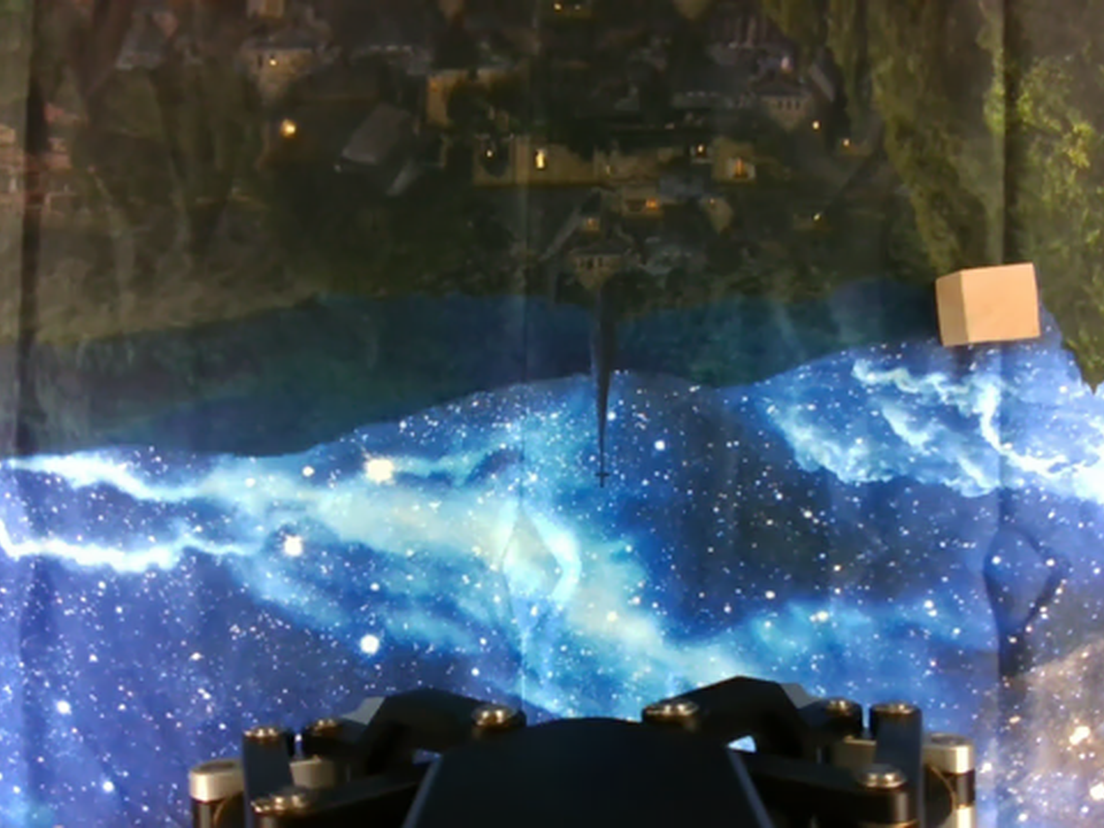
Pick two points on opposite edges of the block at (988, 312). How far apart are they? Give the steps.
True size ≈ 2.9 cm
Edge pixels: (984, 267), (992, 341)
Size in pixels = √((992 - 984)² + (341 - 267)²) = 74 px
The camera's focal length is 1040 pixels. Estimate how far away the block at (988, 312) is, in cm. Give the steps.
Distance = focal length × true size / size in pixels = 1040 × 2.9 / 74 = 40.8 cm
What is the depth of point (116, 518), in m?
0.440
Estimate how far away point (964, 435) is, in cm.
44.7
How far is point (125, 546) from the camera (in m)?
0.440
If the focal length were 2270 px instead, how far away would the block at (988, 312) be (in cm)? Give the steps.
Distance = focal length × true size / size in pixels = 2270 × 2.9 / 74 = 89.0 cm
